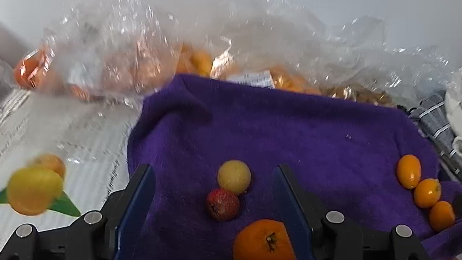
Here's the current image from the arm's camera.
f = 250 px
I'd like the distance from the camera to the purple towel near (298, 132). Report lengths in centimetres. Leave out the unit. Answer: 26.9
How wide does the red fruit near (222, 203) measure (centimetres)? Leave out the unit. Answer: 2.5
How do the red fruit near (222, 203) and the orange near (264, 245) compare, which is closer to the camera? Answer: orange
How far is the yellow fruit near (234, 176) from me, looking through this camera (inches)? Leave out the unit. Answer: 7.0
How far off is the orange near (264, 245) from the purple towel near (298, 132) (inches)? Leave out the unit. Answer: 6.7
